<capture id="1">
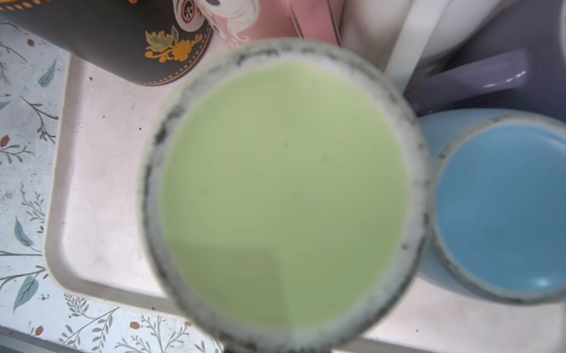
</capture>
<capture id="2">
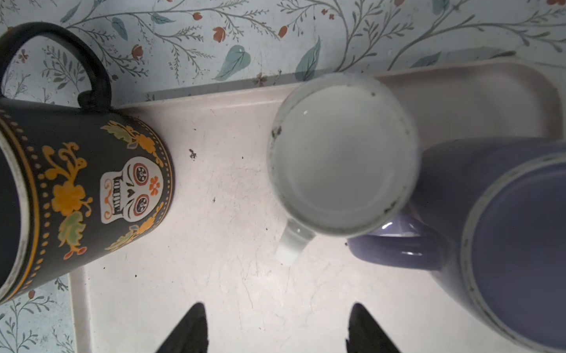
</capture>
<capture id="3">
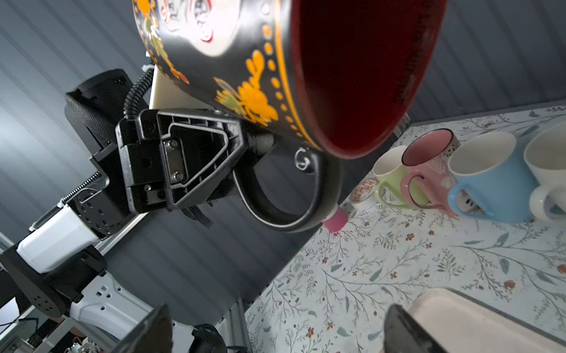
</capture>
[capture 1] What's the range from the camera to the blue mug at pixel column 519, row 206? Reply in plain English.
About 3 inches.
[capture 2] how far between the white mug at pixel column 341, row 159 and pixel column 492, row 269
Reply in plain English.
~3 inches
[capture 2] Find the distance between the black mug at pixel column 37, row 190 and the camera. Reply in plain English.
Looks like 5 inches.
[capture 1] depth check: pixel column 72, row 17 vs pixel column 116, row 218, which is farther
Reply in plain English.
My answer is pixel column 116, row 218.
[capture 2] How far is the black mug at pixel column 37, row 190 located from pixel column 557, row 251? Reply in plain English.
It comes to 8 inches.
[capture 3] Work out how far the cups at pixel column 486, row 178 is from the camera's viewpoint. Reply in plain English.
I'd say 14 inches.
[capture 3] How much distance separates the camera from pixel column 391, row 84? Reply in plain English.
Roughly 5 inches.
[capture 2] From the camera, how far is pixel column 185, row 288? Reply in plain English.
Roughly 9 inches from the viewpoint.
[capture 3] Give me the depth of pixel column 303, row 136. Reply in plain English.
Roughly 3 inches from the viewpoint.
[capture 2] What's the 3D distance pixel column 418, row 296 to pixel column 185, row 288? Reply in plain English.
approx 7 inches
